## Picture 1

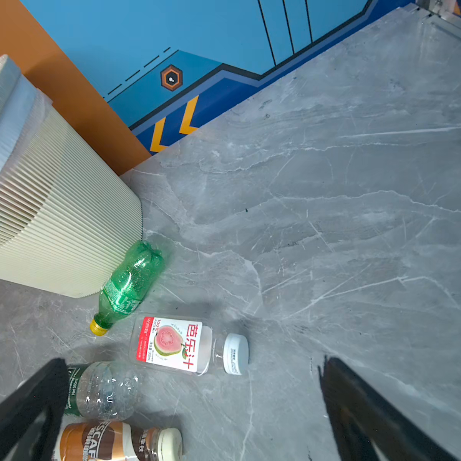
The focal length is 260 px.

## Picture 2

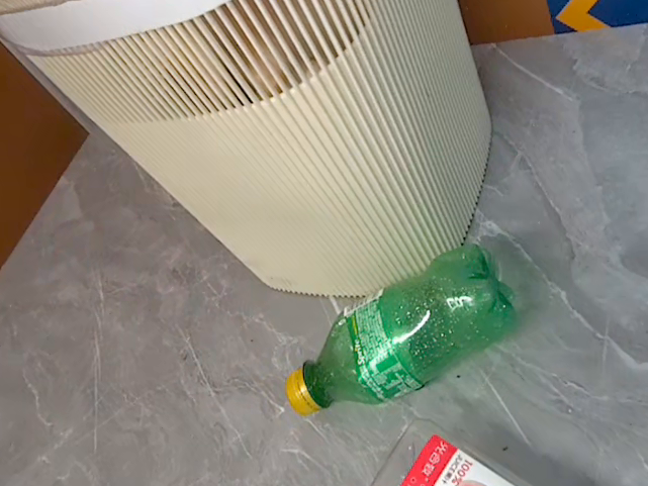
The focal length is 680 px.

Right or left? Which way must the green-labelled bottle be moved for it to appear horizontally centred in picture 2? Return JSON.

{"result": "left"}

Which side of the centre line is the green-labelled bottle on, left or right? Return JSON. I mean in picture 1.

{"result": "left"}

